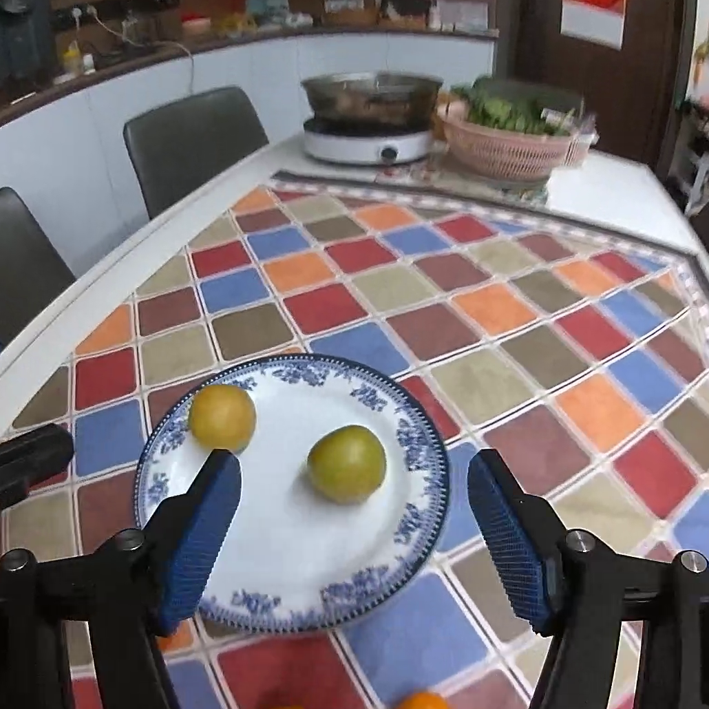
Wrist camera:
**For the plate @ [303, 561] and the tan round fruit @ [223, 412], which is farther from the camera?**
The tan round fruit is further away.

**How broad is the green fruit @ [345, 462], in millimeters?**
I'd say 49 millimeters.

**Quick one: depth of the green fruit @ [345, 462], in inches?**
The green fruit @ [345, 462] sits about 9.5 inches away.

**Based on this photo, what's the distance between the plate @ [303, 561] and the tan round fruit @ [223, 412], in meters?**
Somewhere around 0.110 meters.

